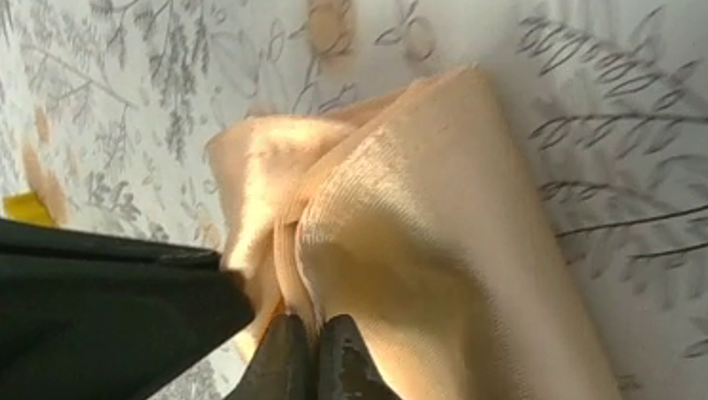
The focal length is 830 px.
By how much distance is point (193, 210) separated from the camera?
0.27m

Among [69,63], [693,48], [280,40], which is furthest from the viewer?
[69,63]

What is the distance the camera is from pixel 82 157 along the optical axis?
1.182ft

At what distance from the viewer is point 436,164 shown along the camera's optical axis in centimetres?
13.4

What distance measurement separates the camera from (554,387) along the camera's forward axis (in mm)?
132

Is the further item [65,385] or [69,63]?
[69,63]

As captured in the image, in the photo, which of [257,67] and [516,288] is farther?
[257,67]

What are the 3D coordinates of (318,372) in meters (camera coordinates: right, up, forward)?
(-0.005, -0.025, 0.118)

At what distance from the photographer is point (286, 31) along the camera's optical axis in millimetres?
195

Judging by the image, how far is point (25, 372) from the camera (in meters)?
0.14

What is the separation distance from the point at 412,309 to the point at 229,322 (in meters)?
0.04

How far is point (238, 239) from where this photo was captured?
0.508 ft

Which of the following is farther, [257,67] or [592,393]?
[257,67]

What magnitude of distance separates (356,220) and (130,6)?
0.17 meters

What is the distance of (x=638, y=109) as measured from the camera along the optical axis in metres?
0.12

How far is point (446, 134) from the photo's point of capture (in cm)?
13.5

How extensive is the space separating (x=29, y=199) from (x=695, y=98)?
0.41m

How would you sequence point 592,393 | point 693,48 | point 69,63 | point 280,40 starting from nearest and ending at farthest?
1. point 693,48
2. point 592,393
3. point 280,40
4. point 69,63

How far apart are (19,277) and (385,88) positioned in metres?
0.08

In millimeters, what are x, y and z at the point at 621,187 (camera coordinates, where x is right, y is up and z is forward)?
(40, 2, 126)

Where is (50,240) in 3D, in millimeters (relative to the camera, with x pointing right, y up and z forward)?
(-56, -8, 149)

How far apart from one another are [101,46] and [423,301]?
0.693 feet

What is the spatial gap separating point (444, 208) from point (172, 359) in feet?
0.21
